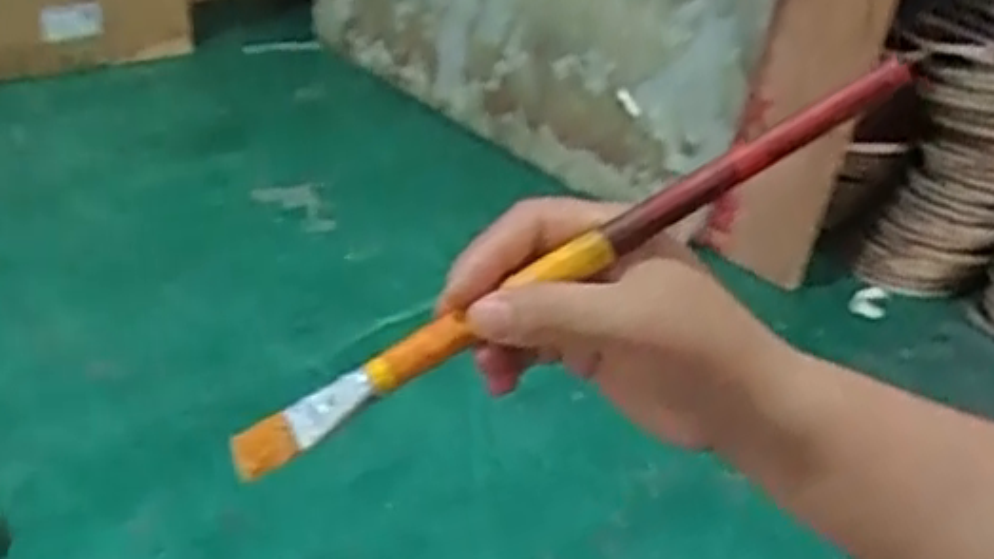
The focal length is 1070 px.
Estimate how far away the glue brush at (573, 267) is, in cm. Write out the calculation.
Opposite edges: (236, 462), (919, 64)
True size parallel to the image plane ~ 29.1 cm
Size in pixels = sqrt((919 - 236)**2 + (462 - 64)**2) = 791 px
Depth = focal length * true size / size in pixels = 1070 * 29.1 / 791 = 39.4 cm
